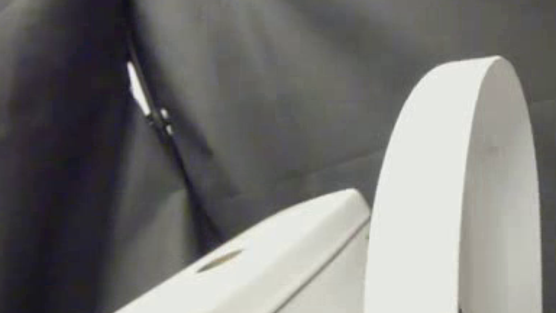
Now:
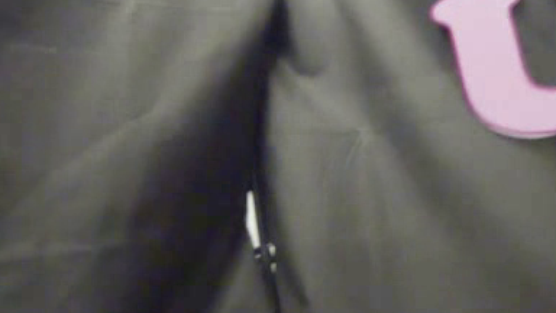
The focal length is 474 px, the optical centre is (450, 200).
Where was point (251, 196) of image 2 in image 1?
[131, 66]
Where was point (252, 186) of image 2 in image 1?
[130, 56]
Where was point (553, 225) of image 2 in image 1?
[442, 28]
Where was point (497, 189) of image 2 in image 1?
[378, 2]
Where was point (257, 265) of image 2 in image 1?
[152, 132]
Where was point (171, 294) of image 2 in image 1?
[76, 177]
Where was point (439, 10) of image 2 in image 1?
out of view
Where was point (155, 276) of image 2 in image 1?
[56, 160]
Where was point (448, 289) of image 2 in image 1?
[349, 109]
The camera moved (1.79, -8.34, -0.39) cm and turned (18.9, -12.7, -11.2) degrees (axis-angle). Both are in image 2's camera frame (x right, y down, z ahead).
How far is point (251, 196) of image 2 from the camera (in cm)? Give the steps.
Same point in image 1: (131, 66)
Lens distortion: too large to triangulate
Depth ≈ 69.0 cm
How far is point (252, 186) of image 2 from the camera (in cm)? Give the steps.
Same point in image 1: (130, 56)
Lens distortion: too large to triangulate
Depth ≈ 69.4 cm
